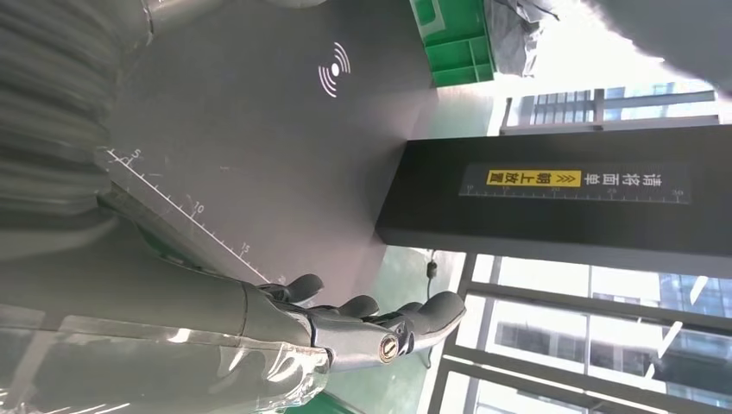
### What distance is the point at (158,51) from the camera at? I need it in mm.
179 mm

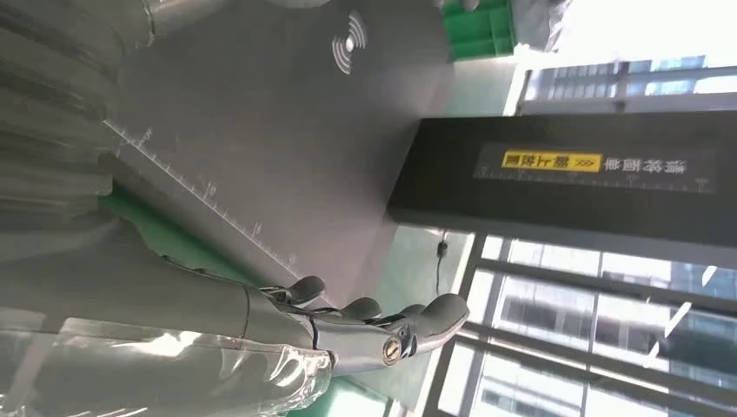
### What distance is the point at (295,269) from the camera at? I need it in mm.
276 mm

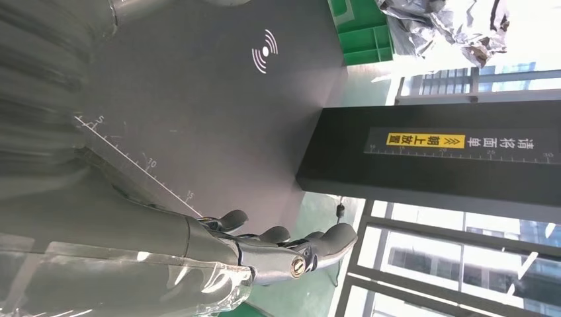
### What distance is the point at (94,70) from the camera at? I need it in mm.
158 mm

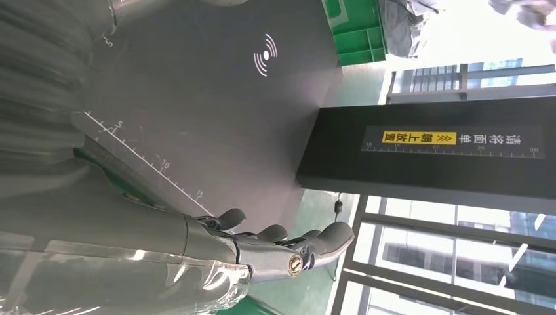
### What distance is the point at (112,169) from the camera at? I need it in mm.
173 mm

